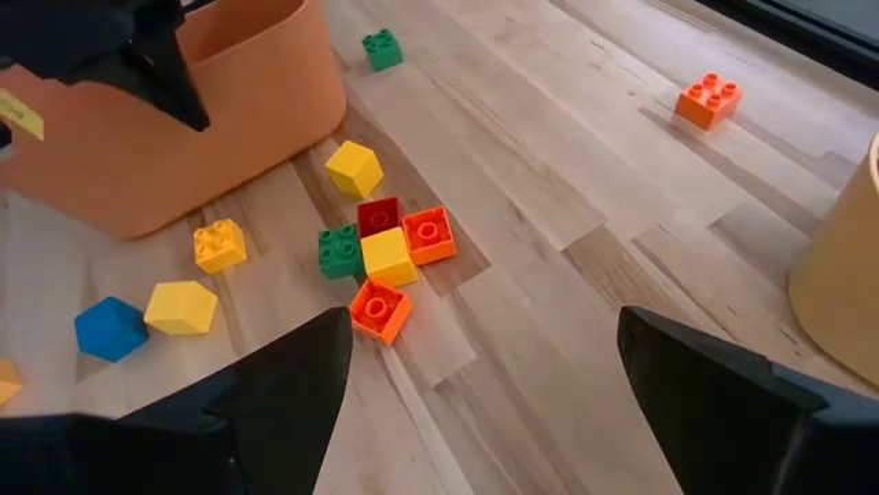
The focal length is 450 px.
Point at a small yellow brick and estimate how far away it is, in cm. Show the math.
Position in the image: (352, 164)
Edge pixels: (334, 152), (375, 185)
Size in the image = √((375 − 334)² + (185 − 152)²) = 53 px
Real size ≈ 4.1 cm
Distance from the camera = focal length × real size / size in the image = 450 × 4.1 / 53 = 34.8 cm
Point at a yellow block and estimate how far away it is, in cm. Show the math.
Position in the image: (179, 315)
Edge pixels: (180, 282), (180, 333)
Size in the image = 333 − 282 = 51 px
Real size ≈ 3.6 cm
Distance from the camera = focal length × real size / size in the image = 450 × 3.6 / 51 = 31.8 cm
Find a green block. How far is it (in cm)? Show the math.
Position in the image: (379, 43)
Edge pixels: (376, 35), (389, 66)
Size in the image = √((389 − 376)² + (66 − 35)²) = 34 px
Real size ≈ 3.4 cm
Distance from the camera = focal length × real size / size in the image = 450 × 3.4 / 34 = 45.0 cm
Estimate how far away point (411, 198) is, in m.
0.359
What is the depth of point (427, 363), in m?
0.288
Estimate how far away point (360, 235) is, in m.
0.321
